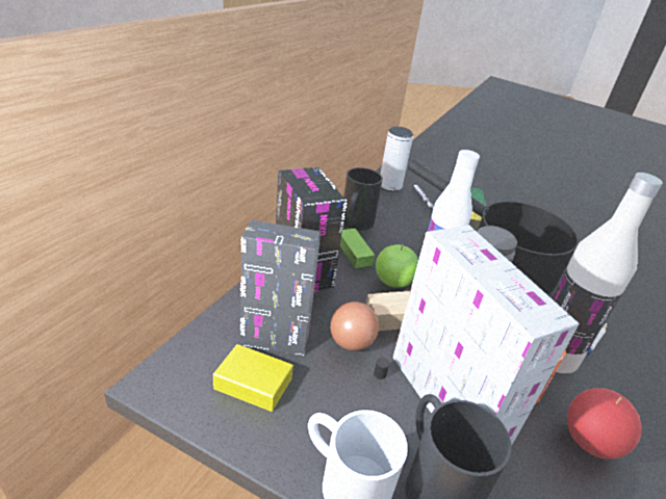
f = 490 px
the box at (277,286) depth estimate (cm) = 60.7
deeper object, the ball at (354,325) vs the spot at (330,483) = ball at (354,325)
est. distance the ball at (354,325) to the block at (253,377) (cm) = 14.3
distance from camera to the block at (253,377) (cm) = 60.0
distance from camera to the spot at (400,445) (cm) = 49.6
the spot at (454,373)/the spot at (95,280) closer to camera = spot at (454,373)
